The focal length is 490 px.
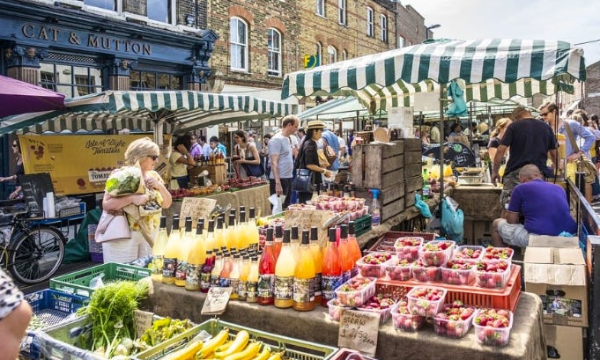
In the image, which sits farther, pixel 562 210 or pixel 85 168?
pixel 85 168

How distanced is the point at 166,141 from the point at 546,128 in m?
7.28

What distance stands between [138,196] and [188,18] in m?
12.0

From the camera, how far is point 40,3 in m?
11.2

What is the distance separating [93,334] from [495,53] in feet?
15.3

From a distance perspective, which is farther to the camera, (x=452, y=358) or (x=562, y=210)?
(x=562, y=210)

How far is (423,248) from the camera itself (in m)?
3.31

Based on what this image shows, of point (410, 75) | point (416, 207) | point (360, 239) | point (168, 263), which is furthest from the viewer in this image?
point (416, 207)

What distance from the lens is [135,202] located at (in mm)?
4506

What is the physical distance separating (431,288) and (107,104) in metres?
7.06

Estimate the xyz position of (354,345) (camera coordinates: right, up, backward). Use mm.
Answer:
(291, -873, -2596)

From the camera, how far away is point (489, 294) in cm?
277

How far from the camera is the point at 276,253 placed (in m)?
3.11

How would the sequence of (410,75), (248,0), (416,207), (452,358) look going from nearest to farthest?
(452,358) < (410,75) < (416,207) < (248,0)

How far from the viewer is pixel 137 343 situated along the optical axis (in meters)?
2.99

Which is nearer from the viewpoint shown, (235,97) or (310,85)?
(310,85)

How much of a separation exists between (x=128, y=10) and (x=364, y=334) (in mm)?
13103

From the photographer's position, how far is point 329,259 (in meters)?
3.05

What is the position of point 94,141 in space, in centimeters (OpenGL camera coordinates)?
(-401, 76, -966)

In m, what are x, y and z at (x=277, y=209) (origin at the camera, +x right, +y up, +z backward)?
(-0.43, -0.59, -9.72)

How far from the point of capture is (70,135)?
30.3 feet

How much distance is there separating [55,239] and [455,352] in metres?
6.68

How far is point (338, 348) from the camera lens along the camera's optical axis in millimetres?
2587
